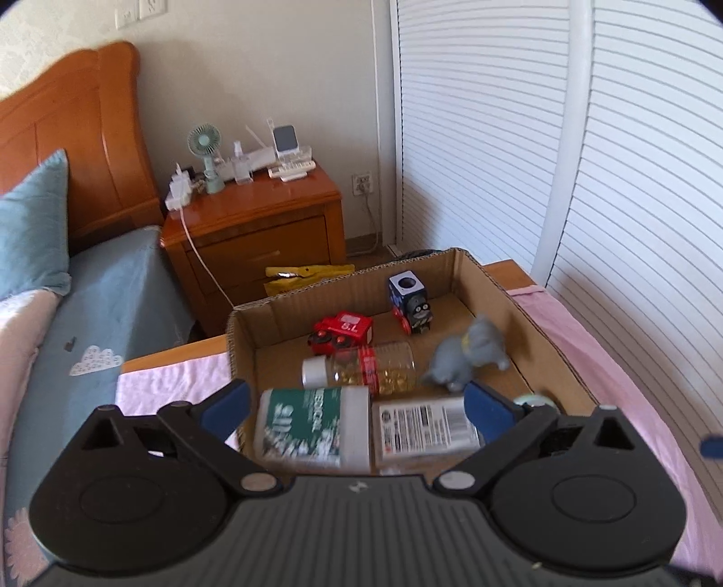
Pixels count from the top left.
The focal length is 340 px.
1. At what distance from the camera does the green label near (307, 427) appear?
(1) 121mm
(2) 222mm
(3) 36mm
(4) 66mm
(2)
2. Let me check the distance from the surface at (591, 105) to the grey cap near (315, 372).
(1) 551mm
(2) 860mm
(3) 1343mm
(1)
3. Could you check if the grey cap near (315, 372) is closer to the camera than 500mm?
(1) No
(2) Yes
(2)
4. Quick one: the surface at (626, 379) or the surface at (591, 105), which is farther out from the camera?
(1) the surface at (591, 105)
(2) the surface at (626, 379)
(1)
5. Looking at this photo, what's the depth of the surface at (181, 303)?
(1) 826mm
(2) 1737mm
(3) 7688mm
(4) 3655mm
(1)
6. the camera and the surface at (294, 26) less than 330mm apart?
(1) No
(2) Yes
(1)
